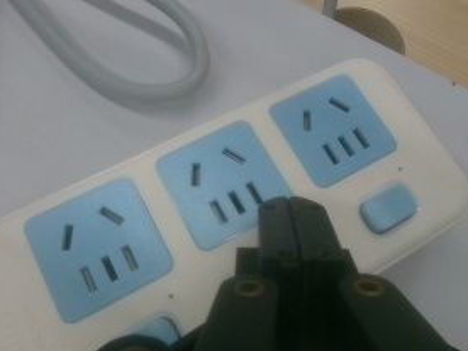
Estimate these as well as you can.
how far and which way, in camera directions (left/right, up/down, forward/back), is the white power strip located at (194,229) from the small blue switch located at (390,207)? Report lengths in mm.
62 mm to the left, then 7 mm down, then 6 mm back

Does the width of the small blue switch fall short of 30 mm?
yes

